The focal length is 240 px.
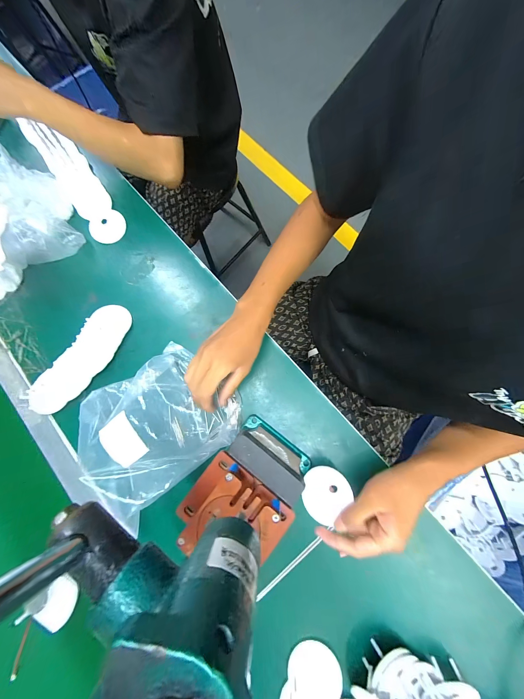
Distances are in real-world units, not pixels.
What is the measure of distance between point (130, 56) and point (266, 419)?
1.766ft

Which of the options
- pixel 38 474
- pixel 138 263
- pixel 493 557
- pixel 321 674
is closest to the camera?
pixel 321 674

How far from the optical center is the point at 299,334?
55.4cm

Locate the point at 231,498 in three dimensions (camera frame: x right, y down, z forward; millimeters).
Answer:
(-31, 153, 243)

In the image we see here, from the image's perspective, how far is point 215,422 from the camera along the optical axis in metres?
0.355

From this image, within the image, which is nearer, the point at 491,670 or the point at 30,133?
the point at 491,670

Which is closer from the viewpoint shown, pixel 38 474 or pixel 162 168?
pixel 162 168

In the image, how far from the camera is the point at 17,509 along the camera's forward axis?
0.456 m

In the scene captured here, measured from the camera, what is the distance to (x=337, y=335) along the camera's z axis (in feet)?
1.391

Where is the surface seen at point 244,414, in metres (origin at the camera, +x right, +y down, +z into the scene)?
(-0.026, 0.097, 0.353)

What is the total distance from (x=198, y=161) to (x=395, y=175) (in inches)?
22.07

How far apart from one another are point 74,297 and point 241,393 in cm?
33.2

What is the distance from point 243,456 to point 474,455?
0.284 meters

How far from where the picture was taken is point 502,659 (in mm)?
285

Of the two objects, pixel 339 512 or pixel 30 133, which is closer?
pixel 339 512

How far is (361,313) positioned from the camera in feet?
1.124

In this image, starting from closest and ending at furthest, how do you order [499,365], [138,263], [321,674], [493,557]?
1. [499,365]
2. [321,674]
3. [138,263]
4. [493,557]

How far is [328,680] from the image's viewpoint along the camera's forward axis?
28.1 centimetres

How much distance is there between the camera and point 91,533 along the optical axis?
0.433 ft

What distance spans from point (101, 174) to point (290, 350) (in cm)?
51.1

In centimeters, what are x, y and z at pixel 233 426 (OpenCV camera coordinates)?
(-4.2, 11.2, 34.6)

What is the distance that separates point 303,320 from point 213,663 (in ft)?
1.630

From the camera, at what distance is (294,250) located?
364mm
